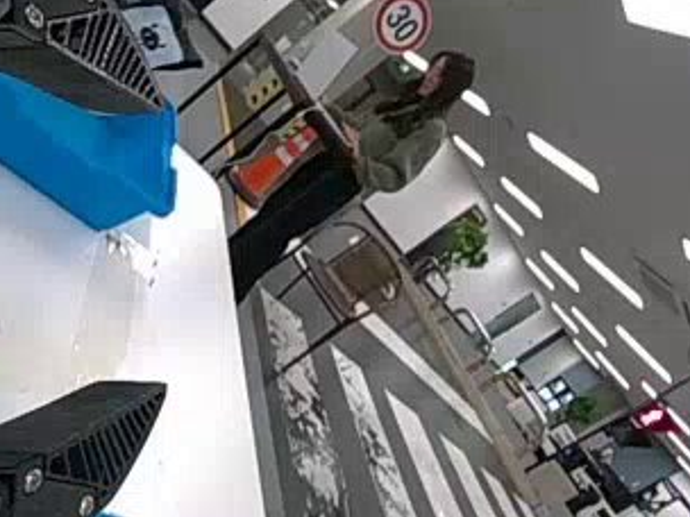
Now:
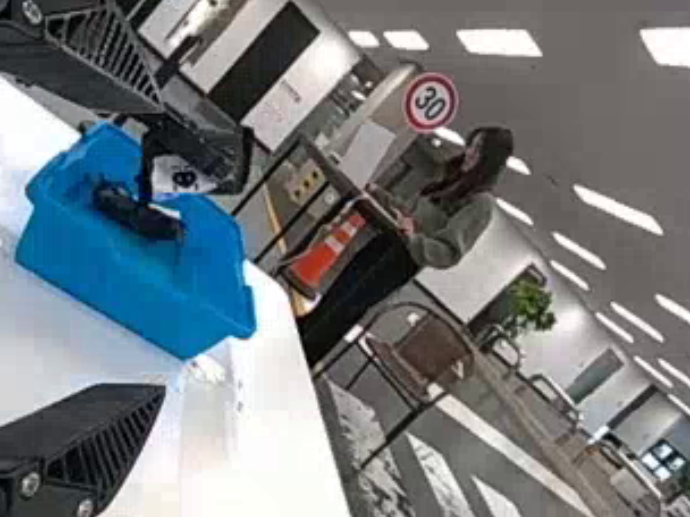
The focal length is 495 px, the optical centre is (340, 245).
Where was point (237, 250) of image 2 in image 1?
[168, 134]
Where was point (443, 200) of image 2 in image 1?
[394, 122]
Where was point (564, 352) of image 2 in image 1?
[490, 291]
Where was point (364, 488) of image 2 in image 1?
[281, 389]
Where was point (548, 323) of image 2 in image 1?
[480, 262]
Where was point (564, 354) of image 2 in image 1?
[490, 293]
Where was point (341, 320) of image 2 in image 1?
[279, 230]
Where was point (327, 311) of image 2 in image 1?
[266, 220]
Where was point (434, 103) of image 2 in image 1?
[406, 23]
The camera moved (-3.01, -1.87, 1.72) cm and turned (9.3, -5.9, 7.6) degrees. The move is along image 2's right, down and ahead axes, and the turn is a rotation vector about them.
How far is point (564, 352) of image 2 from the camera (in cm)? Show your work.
Same point in image 1: (490, 291)
Lens distortion: small
With the camera's turn undone = (490, 291) rotated by (-9.3, 5.9, -7.6) degrees = (563, 352)
Shift in x = 563 - 564 = -1 px, too small to triangulate
Depth by eye ≈ 563.5 cm
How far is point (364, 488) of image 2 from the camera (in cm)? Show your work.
Same point in image 1: (281, 389)
Lens distortion: small
With the camera's turn undone = (281, 389) rotated by (-9.3, 5.9, -7.6) degrees = (356, 484)
Shift in x = 356 - 364 = -8 px, too small to triangulate
Depth by eye ≈ 215.2 cm
